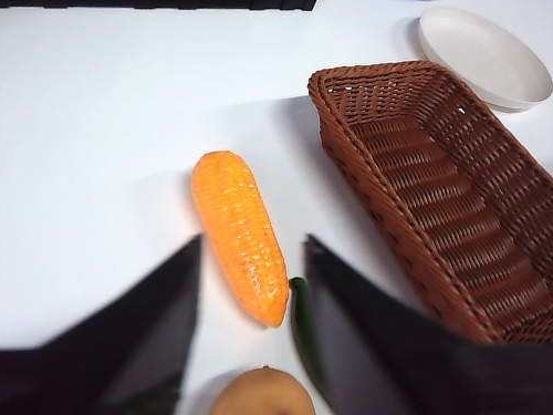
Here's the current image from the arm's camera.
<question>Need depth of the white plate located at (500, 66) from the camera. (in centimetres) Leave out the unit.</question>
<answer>70.9</answer>
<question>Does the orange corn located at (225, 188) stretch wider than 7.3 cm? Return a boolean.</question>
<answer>false</answer>
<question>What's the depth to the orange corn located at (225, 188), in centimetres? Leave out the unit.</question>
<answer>36.0</answer>
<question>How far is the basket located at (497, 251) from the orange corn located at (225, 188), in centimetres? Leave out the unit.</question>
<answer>25.3</answer>
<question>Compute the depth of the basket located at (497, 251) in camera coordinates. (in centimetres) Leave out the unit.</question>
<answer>44.0</answer>
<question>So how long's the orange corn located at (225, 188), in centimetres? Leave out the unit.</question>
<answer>13.2</answer>
